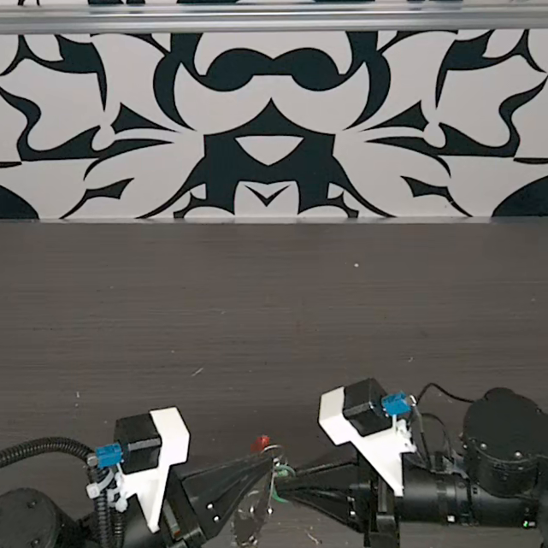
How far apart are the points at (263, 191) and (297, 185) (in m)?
0.064
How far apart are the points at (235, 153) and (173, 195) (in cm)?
14.9
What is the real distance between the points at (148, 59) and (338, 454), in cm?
73.0
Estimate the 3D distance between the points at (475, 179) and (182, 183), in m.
0.543
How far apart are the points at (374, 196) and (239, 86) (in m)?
0.353
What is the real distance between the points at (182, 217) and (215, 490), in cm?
82.5
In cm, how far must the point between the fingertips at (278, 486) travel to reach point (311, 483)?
3.7
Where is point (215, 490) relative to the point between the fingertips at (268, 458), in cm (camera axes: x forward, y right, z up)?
-3.1, -4.3, -1.7
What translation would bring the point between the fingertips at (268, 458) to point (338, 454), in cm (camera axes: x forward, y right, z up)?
-0.4, 5.8, 0.5
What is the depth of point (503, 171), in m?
1.192
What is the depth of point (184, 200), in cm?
124.0
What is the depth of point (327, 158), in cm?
117.4
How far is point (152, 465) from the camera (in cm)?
45.7
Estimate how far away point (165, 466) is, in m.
0.459
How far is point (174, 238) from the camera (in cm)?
126.5
